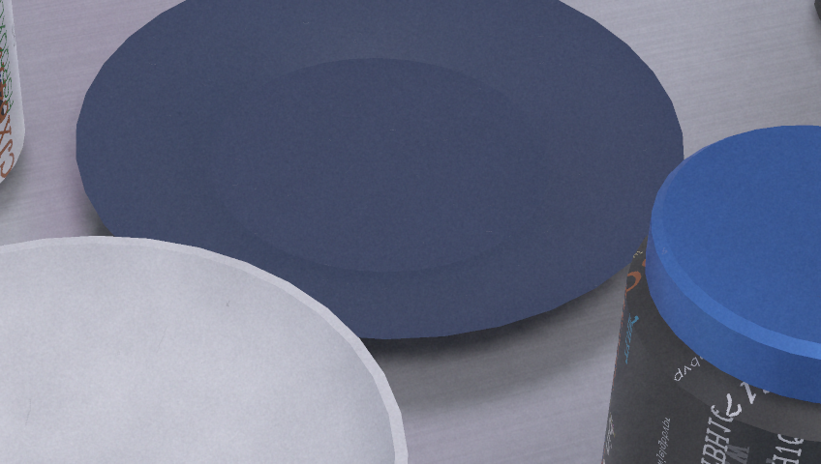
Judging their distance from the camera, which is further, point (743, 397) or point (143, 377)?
point (143, 377)

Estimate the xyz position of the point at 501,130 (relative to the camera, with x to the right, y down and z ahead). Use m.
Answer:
(0.028, -0.031, 0.651)

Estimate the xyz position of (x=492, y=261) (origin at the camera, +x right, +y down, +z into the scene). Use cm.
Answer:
(2.3, 0.8, 60.0)

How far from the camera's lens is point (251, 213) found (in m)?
0.617

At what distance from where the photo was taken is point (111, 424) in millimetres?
549

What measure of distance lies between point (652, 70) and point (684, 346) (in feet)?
0.939

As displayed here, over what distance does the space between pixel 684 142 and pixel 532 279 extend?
0.311ft

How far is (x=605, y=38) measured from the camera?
0.670 m

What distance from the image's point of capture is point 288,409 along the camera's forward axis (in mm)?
539

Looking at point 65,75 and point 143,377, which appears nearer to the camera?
point 143,377

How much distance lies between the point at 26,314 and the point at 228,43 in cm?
14.8

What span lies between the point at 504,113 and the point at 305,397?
0.506ft

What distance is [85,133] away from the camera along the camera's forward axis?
24.58 inches

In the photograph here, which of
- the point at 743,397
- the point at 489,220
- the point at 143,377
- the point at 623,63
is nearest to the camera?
the point at 743,397

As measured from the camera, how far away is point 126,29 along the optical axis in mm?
690

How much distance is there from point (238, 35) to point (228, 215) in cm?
8.0

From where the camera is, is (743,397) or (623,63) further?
(623,63)

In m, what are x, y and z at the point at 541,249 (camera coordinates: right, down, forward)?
(0.037, 0.005, 0.600)

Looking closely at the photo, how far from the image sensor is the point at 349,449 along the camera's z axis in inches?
20.51

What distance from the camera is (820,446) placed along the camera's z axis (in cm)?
39.7

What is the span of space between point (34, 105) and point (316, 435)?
0.595 feet

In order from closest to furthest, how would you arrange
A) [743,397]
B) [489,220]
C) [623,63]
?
[743,397] < [489,220] < [623,63]

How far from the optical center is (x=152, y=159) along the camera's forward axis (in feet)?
2.044
